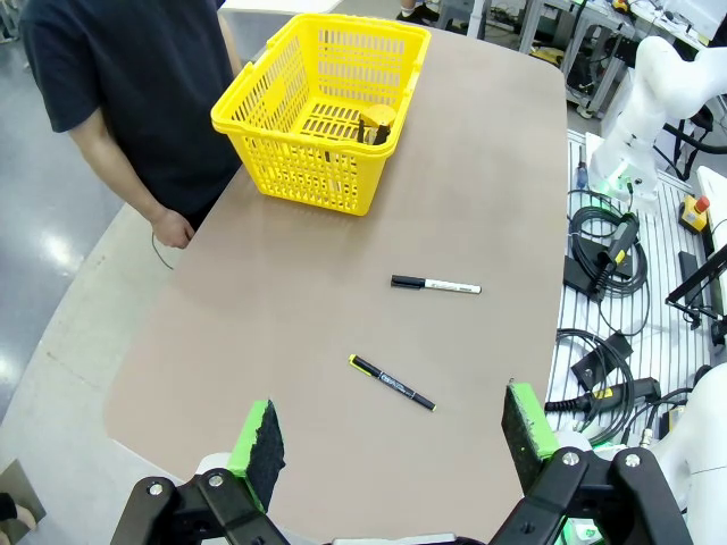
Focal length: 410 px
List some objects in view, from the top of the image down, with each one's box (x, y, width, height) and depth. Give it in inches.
1. yellow plastic basket: [211, 15, 220, 201]; 28.9 in
2. black white marker: [391, 275, 91, 19]; 23.9 in
3. black yellow highlighter: [349, 354, 87, 57]; 21.6 in

